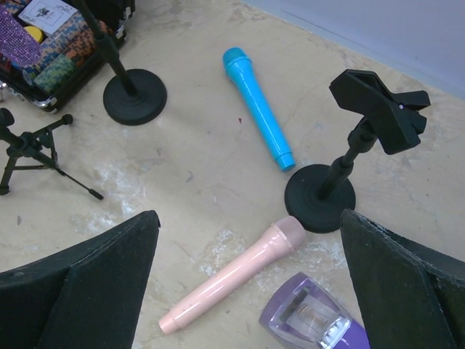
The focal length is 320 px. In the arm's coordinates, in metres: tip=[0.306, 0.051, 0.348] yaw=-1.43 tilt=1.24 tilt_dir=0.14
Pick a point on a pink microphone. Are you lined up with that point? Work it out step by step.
Pink microphone: at (232, 275)
Going straight down, the gripper lands at: (249, 293)
Error right in the image ~ -0.024 m
Error up in the image ~ 0.021 m
Image right, in the arm's axes = (cos(yaw), sin(yaw)) = (cos(-1.43), sin(-1.43)) = (0.140, -0.990)
Image up, in the arm's axes = (-sin(yaw), cos(yaw)) = (0.990, 0.140)
Move = error right * image right + error up * image up = -0.024 * (0.140, -0.990) + 0.021 * (0.990, 0.140) = (0.017, 0.027) m
Goal = tip + move = (0.306, 0.051) + (0.017, 0.027) = (0.323, 0.078) m
Length of the move = sqrt(0.017**2 + 0.027**2) = 0.032 m
Lined up (within 0.02 m)? 0.032 >= 0.02, so no
